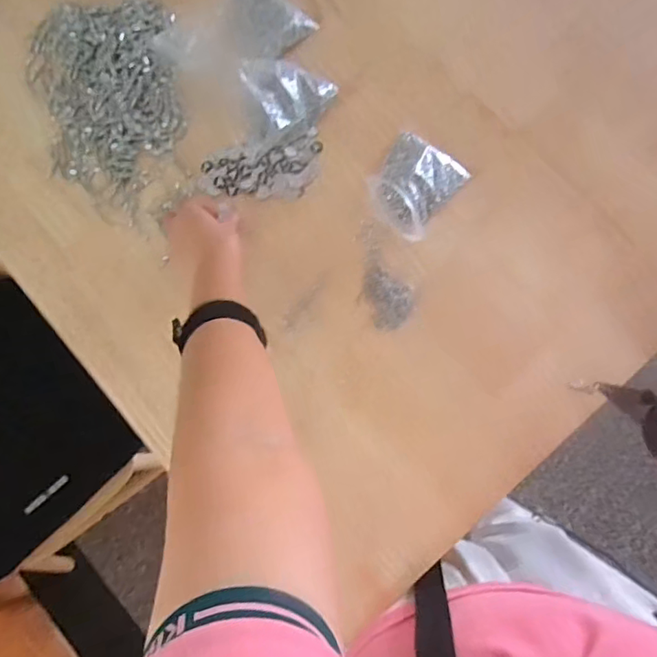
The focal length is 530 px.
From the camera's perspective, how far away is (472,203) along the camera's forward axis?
59.2cm

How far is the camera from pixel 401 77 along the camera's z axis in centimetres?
62.8

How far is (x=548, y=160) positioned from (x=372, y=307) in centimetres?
26.7

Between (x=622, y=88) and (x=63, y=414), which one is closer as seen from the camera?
(x=622, y=88)

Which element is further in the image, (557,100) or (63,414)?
(63,414)

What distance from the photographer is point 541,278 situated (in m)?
0.58

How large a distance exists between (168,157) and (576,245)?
0.47 meters

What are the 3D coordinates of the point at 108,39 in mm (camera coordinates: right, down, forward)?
(-255, -335, 611)

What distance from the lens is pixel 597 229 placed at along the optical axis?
0.59 m

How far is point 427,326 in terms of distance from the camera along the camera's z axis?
0.57m

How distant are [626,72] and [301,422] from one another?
561 mm

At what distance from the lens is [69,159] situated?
1.965ft

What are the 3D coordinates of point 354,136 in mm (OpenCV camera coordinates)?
(30, -220, 605)

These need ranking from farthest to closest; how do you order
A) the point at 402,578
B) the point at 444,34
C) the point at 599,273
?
the point at 444,34
the point at 599,273
the point at 402,578

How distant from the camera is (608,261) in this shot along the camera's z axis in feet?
1.90

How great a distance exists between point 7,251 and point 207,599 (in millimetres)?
509

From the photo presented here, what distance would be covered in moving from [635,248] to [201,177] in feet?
1.60

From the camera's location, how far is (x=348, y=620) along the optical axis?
50.4 centimetres

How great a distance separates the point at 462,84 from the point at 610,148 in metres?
0.19

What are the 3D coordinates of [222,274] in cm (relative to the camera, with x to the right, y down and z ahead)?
(-9.5, -4.8, 47.2)

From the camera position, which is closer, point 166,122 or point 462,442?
point 462,442

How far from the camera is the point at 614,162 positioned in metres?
0.60

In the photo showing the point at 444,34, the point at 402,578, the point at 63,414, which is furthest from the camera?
the point at 63,414
